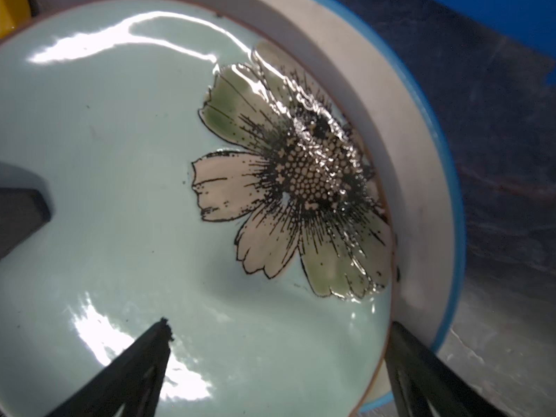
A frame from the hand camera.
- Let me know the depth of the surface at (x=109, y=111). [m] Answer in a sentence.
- The z-distance from the camera to the surface at (x=109, y=111) is 0.099 m.
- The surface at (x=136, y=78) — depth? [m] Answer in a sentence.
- The range from the camera to the surface at (x=136, y=78) is 0.093 m.
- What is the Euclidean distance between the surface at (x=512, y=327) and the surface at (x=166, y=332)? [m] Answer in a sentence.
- The direct distance between the surface at (x=512, y=327) and the surface at (x=166, y=332) works out to 0.149 m.
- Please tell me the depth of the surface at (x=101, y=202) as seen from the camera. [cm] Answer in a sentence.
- Measured from the camera, the surface at (x=101, y=202) is 11.1 cm away.
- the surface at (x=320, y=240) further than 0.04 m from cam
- yes
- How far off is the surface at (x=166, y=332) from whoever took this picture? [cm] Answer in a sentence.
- In this image, the depth of the surface at (x=166, y=332) is roughly 9.3 cm.
